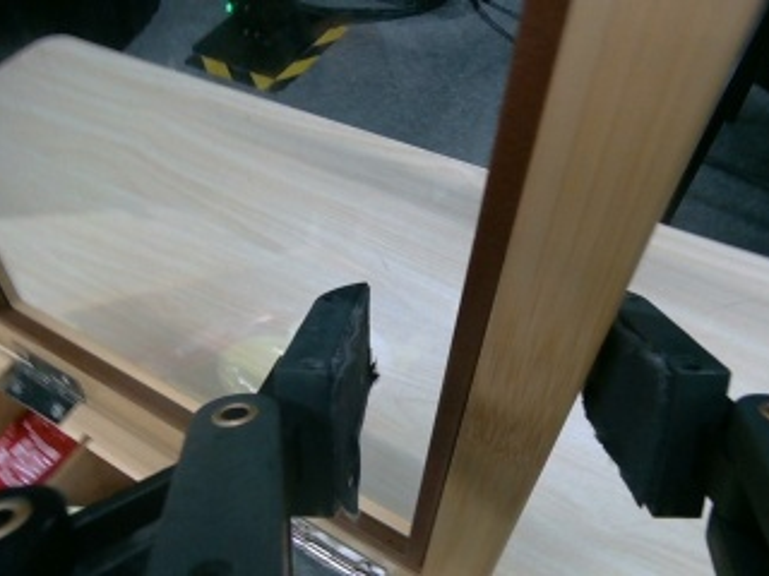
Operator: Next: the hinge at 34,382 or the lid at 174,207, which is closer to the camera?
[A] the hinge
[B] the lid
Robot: A
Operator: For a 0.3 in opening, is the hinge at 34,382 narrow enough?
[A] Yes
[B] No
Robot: B
